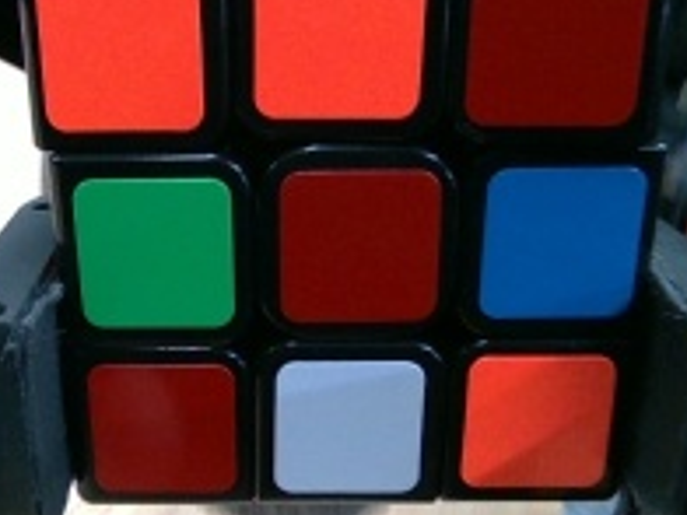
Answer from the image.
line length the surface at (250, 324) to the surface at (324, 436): 15mm
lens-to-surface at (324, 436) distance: 85mm
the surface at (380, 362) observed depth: 82mm
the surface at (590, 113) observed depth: 74mm
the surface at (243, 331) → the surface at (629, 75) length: 45mm
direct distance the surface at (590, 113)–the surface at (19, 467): 65mm
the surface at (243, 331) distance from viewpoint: 81mm
